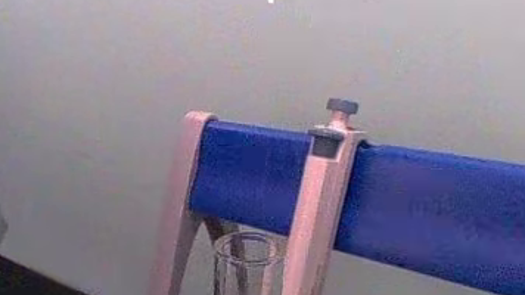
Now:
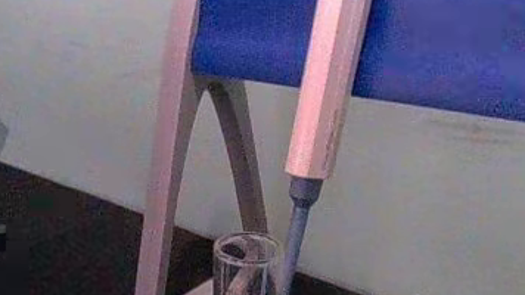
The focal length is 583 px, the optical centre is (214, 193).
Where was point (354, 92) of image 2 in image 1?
[335, 247]
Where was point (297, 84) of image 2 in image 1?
[285, 235]
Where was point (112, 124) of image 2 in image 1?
[110, 230]
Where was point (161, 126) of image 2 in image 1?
[160, 256]
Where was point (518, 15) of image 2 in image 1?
[472, 197]
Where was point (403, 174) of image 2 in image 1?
out of view
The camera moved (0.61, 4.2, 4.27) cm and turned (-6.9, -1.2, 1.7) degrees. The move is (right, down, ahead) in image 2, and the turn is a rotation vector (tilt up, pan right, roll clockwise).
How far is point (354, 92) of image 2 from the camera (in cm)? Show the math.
Match in image 1: (335, 247)
Lens distortion: small
Corrected for the turn = (335, 247) rotated by (6.9, 1.2, -1.7) degrees = (348, 173)
Parallax in y = 173 − 92 = 81 px
Pixels from centre = 173 − 193 = -20 px
Depth = (focal length × move down − pixels from centre × move ahead) ÷ parallax = (583 × 4.2 − (-20) × 4.27) ÷ 81 = (2448.6 − (-85.4)) ÷ 81 = 2534 ÷ 81 = 31.3 cm
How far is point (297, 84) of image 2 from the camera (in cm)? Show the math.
Match in image 1: (285, 235)
Lens distortion: small
Corrected for the turn = (285, 235) rotated by (6.9, 1.2, -1.7) degrees = (298, 162)
Parallax in y = 162 − 84 = 78 px
Pixels from centre = 162 − 193 = -31 px
Depth = (focal length × move down − pixels from centre × move ahead) ÷ parallax = (583 × 4.2 − (-31) × 4.27) ÷ 78 = (2448.6 − (-132.37)) ÷ 78 = 2580.97 ÷ 78 = 33.1 cm
